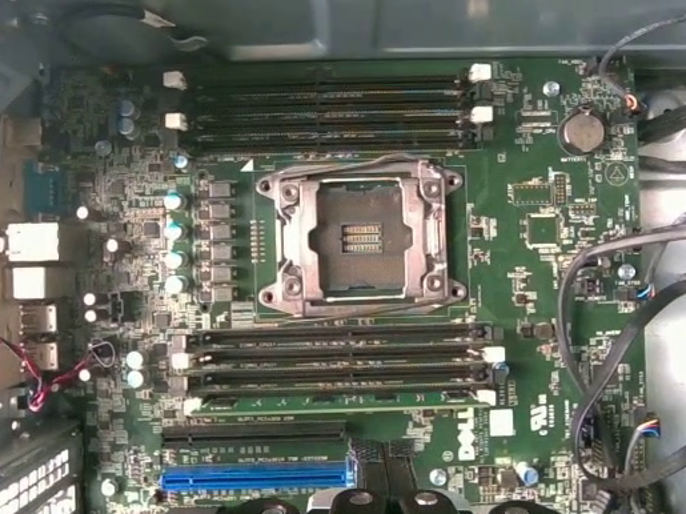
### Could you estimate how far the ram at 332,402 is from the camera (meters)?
0.253

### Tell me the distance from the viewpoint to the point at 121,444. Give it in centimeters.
26.6

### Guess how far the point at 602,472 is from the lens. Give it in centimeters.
25.6

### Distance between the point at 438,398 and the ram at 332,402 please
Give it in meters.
0.052

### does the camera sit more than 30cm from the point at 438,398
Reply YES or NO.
NO

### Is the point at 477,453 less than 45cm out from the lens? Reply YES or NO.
YES

